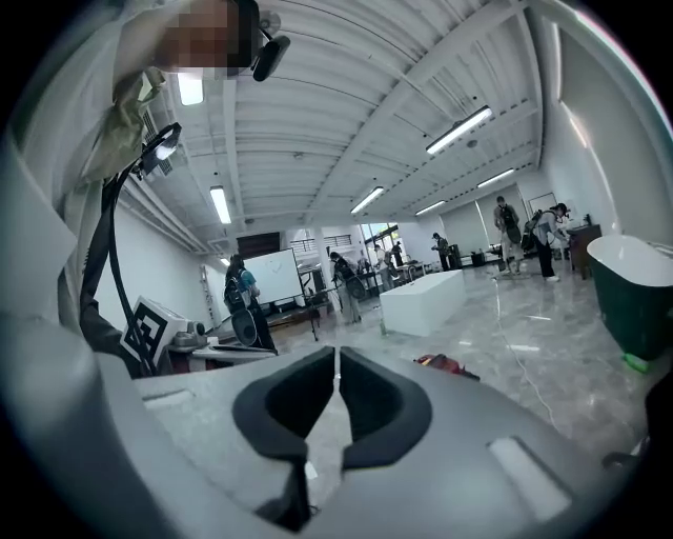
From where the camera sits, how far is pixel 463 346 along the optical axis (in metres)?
1.26

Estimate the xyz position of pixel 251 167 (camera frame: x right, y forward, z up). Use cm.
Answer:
(-137.8, 208.7, 159.3)

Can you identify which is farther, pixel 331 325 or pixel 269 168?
pixel 331 325

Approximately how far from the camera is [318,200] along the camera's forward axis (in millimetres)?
3491

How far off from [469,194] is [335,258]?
5028 mm

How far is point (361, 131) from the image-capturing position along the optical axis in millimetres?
1834

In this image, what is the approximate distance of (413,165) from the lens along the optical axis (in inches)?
116.25

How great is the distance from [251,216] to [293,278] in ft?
5.38

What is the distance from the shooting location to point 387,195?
13.525 feet

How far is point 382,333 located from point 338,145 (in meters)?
2.96

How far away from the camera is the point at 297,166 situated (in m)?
2.41

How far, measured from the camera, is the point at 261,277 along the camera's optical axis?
2.77 meters

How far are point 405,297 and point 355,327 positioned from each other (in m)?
1.24

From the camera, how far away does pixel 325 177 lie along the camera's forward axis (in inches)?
114.09

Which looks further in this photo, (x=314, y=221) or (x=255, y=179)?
(x=314, y=221)

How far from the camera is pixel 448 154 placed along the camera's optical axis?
7.995 feet

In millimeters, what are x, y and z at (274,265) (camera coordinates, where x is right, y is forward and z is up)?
(-1185, 2833, 42)

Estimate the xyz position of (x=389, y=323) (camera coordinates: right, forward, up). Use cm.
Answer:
(78.0, 228.1, -85.0)

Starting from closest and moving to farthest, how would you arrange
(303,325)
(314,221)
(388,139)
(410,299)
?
(410,299), (388,139), (303,325), (314,221)

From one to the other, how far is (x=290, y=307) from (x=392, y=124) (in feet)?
16.38

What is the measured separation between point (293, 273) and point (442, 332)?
2545 mm

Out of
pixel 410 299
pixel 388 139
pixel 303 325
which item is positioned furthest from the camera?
pixel 303 325

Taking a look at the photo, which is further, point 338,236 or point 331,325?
point 338,236
